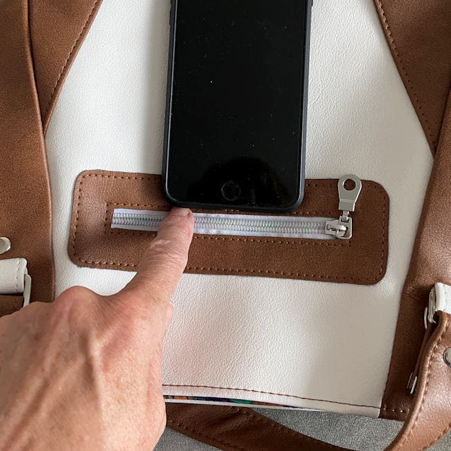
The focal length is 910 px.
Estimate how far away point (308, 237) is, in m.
0.51
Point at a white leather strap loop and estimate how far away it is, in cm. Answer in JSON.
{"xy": [1, 279], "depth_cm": 51.1}
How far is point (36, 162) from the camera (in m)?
0.53
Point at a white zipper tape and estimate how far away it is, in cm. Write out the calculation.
Position in the image: (257, 222)
Edges: (112, 226), (350, 216)
Size in pixels = sqrt((350 - 112)^2 + (226 - 216)^2) = 238 px
Actual size ≈ 13.6 cm
Depth = focal length * actual size / size in pixels = 910 * 13.6 / 238 = 52.0 cm
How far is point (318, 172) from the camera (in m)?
0.52
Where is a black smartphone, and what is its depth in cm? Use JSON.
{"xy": [239, 72], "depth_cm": 52.0}
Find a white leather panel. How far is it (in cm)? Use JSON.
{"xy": [339, 142], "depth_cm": 51.7}
